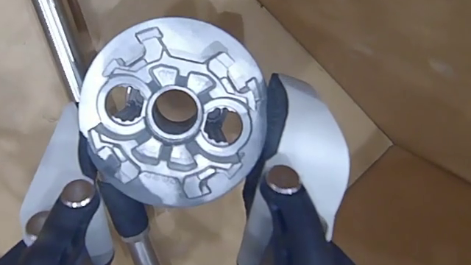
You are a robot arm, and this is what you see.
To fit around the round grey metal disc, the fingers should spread 2.2 inches.
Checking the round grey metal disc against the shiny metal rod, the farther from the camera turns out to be the shiny metal rod.
